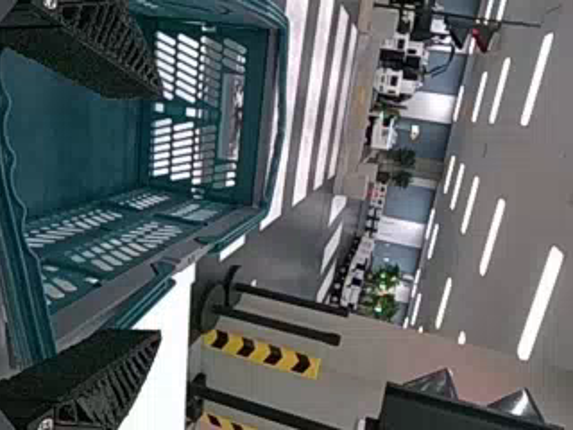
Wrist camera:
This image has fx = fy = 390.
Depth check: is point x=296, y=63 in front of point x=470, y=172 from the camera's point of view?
Yep.
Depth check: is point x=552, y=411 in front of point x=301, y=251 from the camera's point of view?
Yep.
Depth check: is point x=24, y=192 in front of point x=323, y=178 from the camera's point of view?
Yep.
